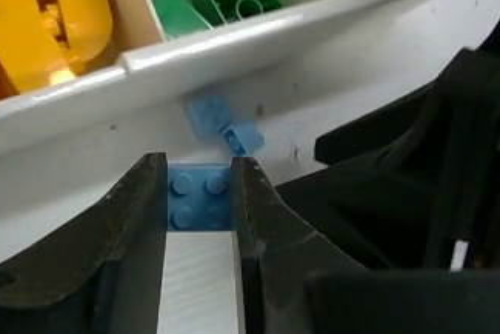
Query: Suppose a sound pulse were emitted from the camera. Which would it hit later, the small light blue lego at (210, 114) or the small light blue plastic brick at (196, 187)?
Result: the small light blue lego
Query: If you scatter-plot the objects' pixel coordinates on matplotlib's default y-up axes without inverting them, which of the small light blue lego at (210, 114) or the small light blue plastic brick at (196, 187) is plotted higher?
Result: the small light blue plastic brick
